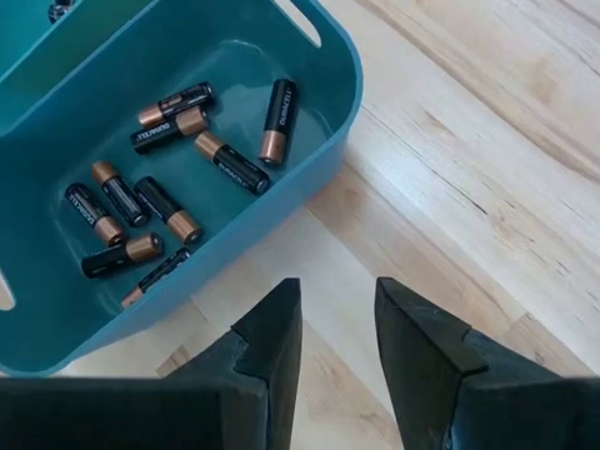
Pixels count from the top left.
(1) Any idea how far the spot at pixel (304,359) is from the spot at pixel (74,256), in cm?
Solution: Roughly 15.7 cm in a straight line.
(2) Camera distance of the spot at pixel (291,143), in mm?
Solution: About 242 mm from the camera.
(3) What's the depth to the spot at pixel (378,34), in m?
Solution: That's 0.247 m.
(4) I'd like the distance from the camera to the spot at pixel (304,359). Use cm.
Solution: I'd say 22.2 cm.
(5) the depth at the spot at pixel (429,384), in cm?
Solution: Somewhere near 7.0 cm.
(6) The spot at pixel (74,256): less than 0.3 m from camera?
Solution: yes
